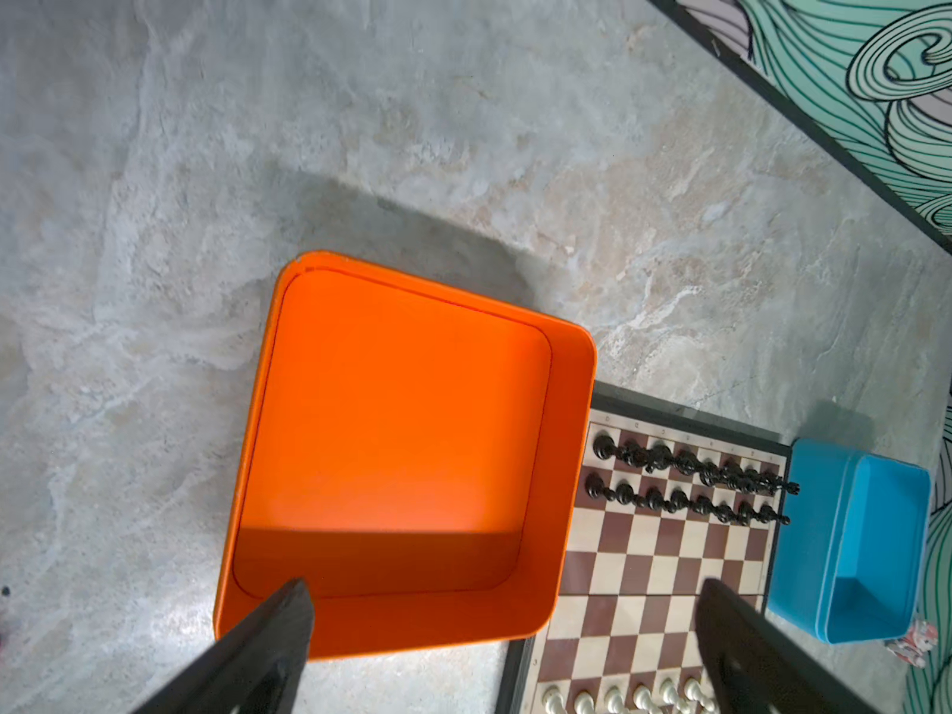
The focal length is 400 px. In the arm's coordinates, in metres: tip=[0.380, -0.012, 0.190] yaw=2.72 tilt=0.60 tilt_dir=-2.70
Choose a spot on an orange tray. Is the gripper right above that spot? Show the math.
Orange tray: at (422, 405)
Going straight down, the gripper lands at: (385, 446)
Error right in the image ≈ 0.024 m
Error up in the image ≈ 0.023 m
Image right, in the arm's axes = (cos(yaw), sin(yaw)) = (cos(2.72), sin(2.72)) = (-0.912, 0.409)
Image up, in the arm's axes = (-sin(yaw), cos(yaw)) = (-0.409, -0.912)
Move = error right × image right + error up × image up = 0.024 × (-0.912, 0.409) + 0.023 × (-0.409, -0.912) = (-0.031, -0.011) m
Goal = tip + move = (0.380, -0.012) + (-0.031, -0.011) = (0.349, -0.023) m
Length of the move = √((-0.031)² + (-0.011)²) = 0.033 m
Lined up (within 0.02 m)? 0.033 ≥ 0.02, so no
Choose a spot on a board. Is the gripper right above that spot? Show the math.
Board: at (616, 638)
Going straight down, the gripper lands at: (385, 446)
Error right in the image ≈ 0.182 m
Error up in the image ≈ -0.163 m
Image right, in the arm's axes = (cos(yaw), sin(yaw)) = (cos(2.72), sin(2.72)) = (-0.912, 0.409)
Image up, in the arm's axes = (-sin(yaw), cos(yaw)) = (-0.409, -0.912)
Move = error right × image right + error up × image up = 0.182 × (-0.912, 0.409) + (-0.163) × (-0.409, -0.912) = (-0.099, 0.223) m
Goal = tip + move = (0.380, -0.012) + (-0.099, 0.223) = (0.281, 0.211) m
Length of the move = √((-0.099)² + 0.223²) = 0.244 m
Lined up (within 0.02 m)? 0.244 ≥ 0.02, so no
